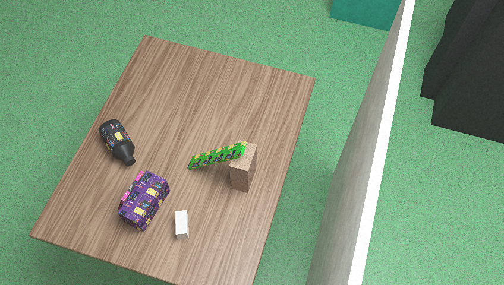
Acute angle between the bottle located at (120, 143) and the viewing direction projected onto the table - 34°
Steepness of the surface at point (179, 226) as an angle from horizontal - 0°
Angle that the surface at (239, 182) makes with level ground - 90°
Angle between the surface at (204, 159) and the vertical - 43°
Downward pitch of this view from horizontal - 61°
